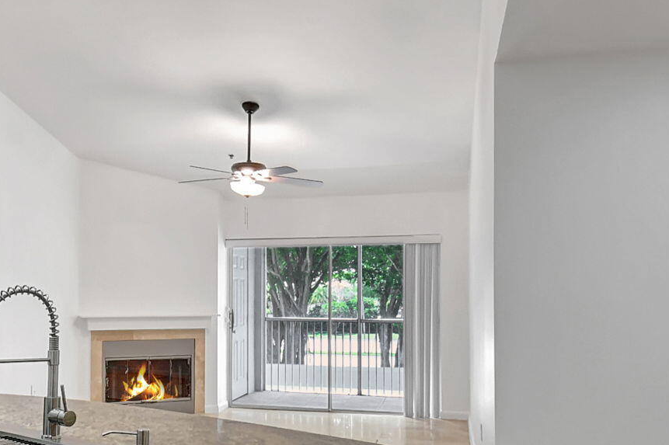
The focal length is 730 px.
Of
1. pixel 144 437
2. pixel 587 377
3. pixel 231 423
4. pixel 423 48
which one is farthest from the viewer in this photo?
pixel 423 48

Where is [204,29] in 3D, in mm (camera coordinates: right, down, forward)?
(-726, -1023, 4059)

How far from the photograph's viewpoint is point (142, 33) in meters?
4.13

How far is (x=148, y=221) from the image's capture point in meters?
6.81

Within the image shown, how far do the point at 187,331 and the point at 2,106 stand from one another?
296cm

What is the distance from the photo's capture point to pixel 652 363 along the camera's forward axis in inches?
128

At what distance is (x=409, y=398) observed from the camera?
25.6 feet

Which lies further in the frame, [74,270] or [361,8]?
[74,270]

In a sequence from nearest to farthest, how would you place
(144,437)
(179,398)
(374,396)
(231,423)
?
(144,437) < (231,423) < (179,398) < (374,396)

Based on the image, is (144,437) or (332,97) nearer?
(144,437)

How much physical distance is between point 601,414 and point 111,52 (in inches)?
129

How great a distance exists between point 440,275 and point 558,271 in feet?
15.1

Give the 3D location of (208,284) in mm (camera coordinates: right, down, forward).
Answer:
(-1307, 651, 7312)

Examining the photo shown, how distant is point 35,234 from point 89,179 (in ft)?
4.02

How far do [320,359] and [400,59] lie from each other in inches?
194

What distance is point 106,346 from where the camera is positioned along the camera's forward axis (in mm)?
6329

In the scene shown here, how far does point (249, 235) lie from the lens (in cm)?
803

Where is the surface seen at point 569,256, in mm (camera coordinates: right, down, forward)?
(996, 171, 3332)

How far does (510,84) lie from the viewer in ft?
11.3

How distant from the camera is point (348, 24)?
4.00 meters

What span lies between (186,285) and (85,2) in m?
3.73

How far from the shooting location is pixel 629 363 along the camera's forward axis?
3.26 metres

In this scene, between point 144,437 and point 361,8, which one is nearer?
point 144,437
